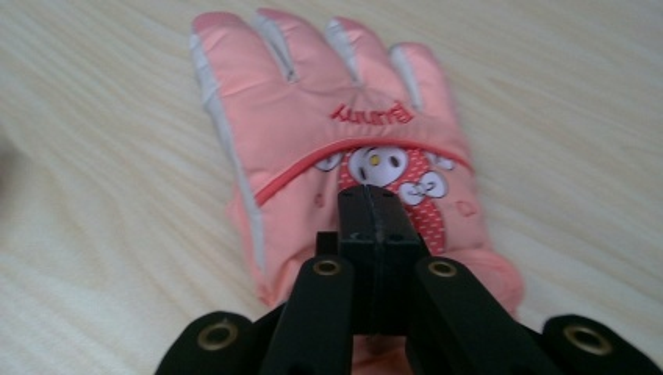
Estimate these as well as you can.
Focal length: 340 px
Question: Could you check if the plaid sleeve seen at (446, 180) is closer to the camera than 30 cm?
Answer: not found

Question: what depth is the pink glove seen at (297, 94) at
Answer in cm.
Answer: 12.0 cm

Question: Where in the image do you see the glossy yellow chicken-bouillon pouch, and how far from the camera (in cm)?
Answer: not in frame

